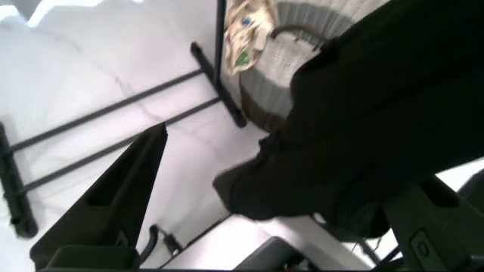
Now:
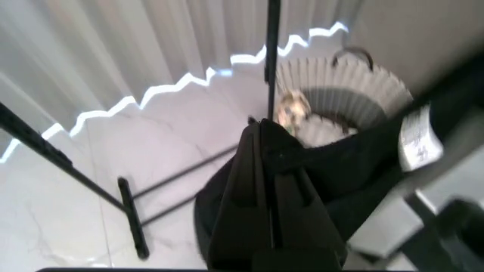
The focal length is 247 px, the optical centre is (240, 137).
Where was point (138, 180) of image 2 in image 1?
[22, 125]
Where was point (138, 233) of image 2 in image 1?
[17, 202]
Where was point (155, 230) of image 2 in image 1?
[49, 194]
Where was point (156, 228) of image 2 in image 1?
[51, 192]
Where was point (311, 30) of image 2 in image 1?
out of view
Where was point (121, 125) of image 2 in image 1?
out of view
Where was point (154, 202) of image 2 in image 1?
[48, 156]
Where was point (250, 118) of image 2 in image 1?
[195, 45]
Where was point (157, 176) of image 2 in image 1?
[54, 119]
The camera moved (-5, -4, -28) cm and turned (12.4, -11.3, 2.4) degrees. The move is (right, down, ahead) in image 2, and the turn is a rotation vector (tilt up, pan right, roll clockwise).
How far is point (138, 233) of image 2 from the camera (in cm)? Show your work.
In image 1: (17, 202)
Lens distortion: small
Without the rotation = (17, 202) rotated by (-12.4, 11.3, -2.4) degrees = (83, 257)
Disparity in x = 83 − 138 = -55 px
Pixels from centre = 83 − 240 = -157 px
Depth = (focal length × move right − pixels from centre × move ahead) ÷ disparity = (247 × (-5) − (-157) × (-28)) ÷ (-55) = (-1235 − 4396) ÷ (-55) = -5631 ÷ (-55) = 102.4 cm
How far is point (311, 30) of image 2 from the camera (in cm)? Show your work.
In image 1: out of view, so can't triangulate
Depth by eye ≈ 164.3 cm
